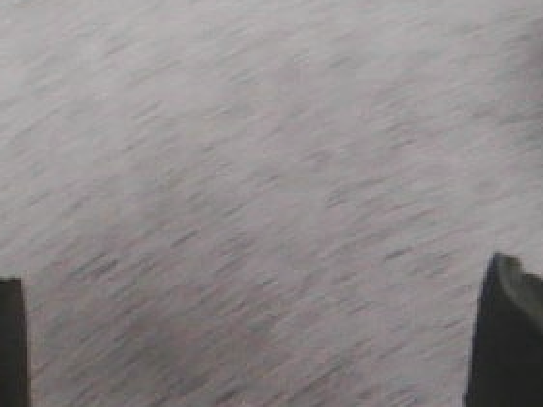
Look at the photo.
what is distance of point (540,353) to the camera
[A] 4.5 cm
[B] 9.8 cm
B
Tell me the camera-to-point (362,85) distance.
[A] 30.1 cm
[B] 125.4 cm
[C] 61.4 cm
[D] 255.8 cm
A
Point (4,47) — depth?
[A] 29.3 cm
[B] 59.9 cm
A
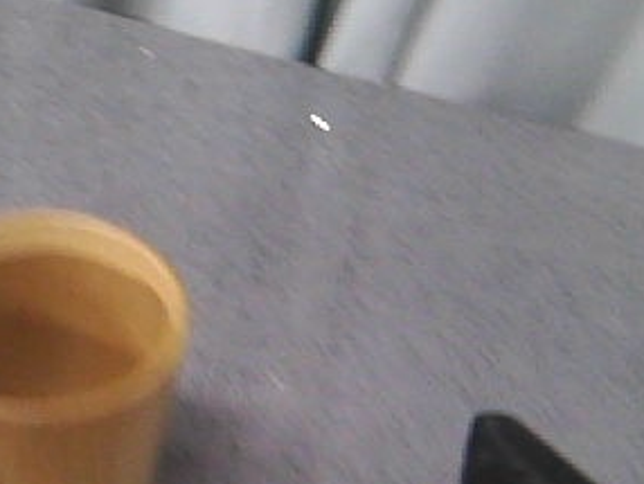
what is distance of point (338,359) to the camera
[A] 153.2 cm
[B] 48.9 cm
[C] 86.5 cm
B
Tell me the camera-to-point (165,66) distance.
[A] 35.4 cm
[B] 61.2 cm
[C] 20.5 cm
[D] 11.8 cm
B
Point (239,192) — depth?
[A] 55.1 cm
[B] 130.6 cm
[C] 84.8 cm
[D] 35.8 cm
A
